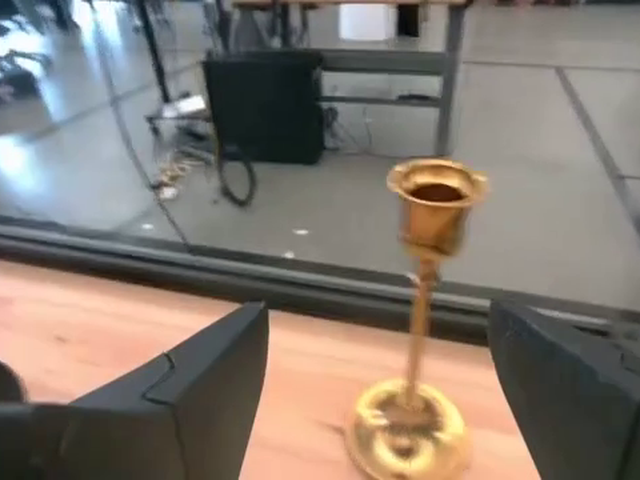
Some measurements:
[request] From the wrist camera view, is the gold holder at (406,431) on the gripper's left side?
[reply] no
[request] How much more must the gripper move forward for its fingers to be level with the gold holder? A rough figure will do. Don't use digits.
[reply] ninety-four millimetres
